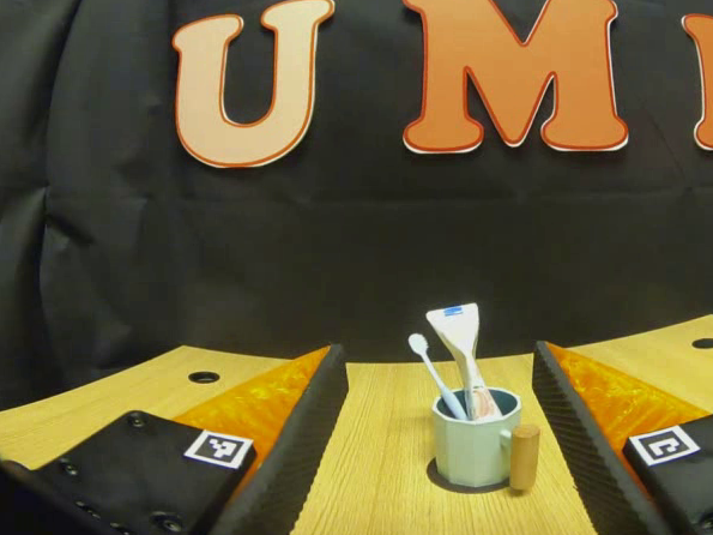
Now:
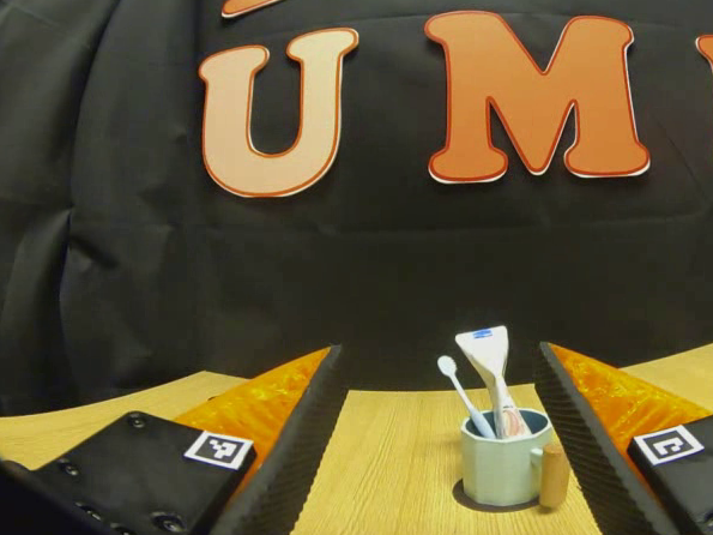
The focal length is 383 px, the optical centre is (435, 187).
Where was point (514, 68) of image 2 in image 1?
[494, 39]
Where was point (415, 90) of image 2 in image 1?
[391, 59]
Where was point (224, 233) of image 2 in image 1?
[198, 204]
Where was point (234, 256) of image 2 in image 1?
[208, 228]
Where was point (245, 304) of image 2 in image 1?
[220, 277]
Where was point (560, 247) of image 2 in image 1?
[534, 221]
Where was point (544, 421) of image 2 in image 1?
[516, 405]
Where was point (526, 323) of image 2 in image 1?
[499, 297]
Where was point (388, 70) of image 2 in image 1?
[364, 38]
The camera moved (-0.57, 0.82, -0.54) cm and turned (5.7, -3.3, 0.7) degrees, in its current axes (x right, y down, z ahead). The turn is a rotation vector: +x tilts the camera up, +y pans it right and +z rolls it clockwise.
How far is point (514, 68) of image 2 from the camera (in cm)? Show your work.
Same point in image 1: (494, 39)
Lens distortion: too large to triangulate
Depth by eye ≈ 57.2 cm
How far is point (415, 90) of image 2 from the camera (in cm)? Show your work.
Same point in image 1: (391, 59)
Lens distortion: too large to triangulate
Depth by eye ≈ 57.3 cm
